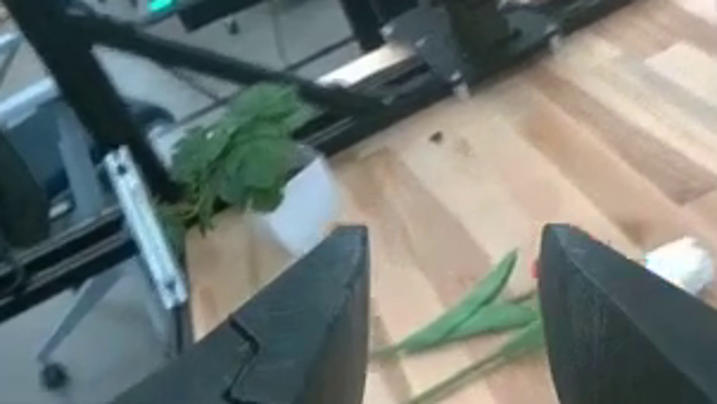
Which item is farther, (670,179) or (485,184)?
(485,184)

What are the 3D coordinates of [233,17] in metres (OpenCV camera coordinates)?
(-0.200, -0.298, 1.227)

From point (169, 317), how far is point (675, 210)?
1.370 ft

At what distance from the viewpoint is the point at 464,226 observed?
0.612m

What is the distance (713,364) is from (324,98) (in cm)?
69.1

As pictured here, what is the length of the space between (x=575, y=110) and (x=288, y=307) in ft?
2.066

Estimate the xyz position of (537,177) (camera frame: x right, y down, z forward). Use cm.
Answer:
(14.5, -2.1, 62.2)

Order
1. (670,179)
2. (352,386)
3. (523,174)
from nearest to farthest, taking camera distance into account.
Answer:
1. (352,386)
2. (670,179)
3. (523,174)

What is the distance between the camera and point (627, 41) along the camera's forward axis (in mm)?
721

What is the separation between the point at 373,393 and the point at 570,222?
0.189 metres

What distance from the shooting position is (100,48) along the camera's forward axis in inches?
26.38

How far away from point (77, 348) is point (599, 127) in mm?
1939

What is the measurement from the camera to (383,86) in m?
0.806

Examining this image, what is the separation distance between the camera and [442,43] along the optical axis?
0.808 m

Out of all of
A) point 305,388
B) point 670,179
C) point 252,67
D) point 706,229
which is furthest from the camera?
point 252,67

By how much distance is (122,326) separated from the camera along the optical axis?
2231mm

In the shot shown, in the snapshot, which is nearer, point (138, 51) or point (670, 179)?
point (670, 179)

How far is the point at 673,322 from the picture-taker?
2.98 inches

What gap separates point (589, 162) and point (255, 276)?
29.4cm

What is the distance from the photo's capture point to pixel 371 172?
724 mm

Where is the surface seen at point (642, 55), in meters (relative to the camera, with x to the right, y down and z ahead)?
(0.263, -0.135, 0.695)

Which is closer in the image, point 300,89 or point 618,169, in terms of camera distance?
point 618,169

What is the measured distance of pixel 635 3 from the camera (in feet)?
2.529
